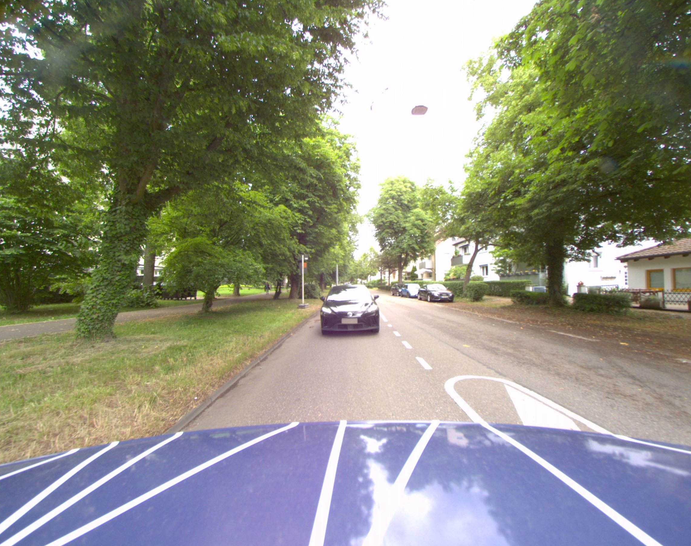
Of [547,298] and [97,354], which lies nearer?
[97,354]

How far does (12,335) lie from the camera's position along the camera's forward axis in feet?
24.2

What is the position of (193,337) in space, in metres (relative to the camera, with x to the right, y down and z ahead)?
(-4.07, 1.73, 7.23)

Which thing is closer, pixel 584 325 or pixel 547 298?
pixel 584 325

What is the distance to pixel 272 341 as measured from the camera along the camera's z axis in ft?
22.5

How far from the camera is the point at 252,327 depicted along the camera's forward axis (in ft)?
29.9

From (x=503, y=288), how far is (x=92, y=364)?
25646 millimetres

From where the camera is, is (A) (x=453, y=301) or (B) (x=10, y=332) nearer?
(B) (x=10, y=332)

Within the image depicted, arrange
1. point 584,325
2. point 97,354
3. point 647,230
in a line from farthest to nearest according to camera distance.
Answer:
1. point 647,230
2. point 584,325
3. point 97,354

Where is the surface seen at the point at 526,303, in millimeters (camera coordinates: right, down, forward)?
(9655, 1664, 14595)

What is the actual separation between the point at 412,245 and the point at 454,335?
2734cm

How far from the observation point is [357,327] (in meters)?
7.74

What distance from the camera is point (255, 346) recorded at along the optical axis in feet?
21.1

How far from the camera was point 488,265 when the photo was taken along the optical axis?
1226 inches

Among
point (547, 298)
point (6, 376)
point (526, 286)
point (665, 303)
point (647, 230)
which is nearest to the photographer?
point (6, 376)

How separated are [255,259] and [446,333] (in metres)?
7.93

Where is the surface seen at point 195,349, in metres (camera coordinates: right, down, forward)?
(-3.31, 1.69, 5.96)

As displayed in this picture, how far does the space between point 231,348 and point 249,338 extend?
42.2 inches

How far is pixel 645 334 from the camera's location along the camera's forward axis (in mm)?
8140

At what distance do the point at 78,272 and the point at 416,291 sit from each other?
24.0 m

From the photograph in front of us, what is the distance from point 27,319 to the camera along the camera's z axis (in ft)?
35.8

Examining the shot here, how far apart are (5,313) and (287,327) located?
1264 cm

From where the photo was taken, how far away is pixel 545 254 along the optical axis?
12608mm
